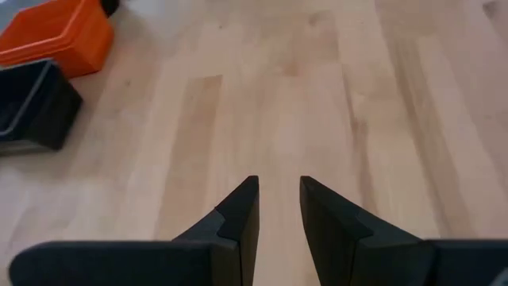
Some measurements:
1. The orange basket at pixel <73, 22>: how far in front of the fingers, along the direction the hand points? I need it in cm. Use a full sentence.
In the pointing direction, the distance still to close between the jaws and the orange basket at pixel <73, 22> is 29.1 cm.
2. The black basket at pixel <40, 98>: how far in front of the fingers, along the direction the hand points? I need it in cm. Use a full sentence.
In the pointing direction, the distance still to close between the jaws and the black basket at pixel <40, 98> is 20.8 cm.
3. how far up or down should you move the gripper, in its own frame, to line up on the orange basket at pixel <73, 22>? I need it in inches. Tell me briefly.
Move 3.7 in up.
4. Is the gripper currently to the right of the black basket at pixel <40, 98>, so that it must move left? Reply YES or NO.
YES.
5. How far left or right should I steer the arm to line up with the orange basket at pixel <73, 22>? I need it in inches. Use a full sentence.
The left-right offset of the orange basket at pixel <73, 22> with respect to the end effector is 10.4 in left.
